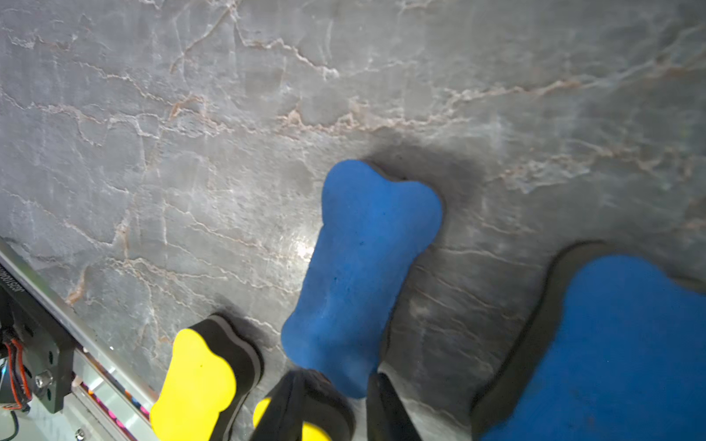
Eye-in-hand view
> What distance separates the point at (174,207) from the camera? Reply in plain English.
About 149 mm from the camera.
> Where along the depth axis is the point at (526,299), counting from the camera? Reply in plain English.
95 mm from the camera.
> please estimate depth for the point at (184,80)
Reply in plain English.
Its depth is about 136 mm.
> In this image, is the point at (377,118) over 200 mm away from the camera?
No.
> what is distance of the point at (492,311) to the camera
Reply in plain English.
99 mm from the camera.
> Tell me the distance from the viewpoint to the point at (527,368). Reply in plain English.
It's about 85 mm away.
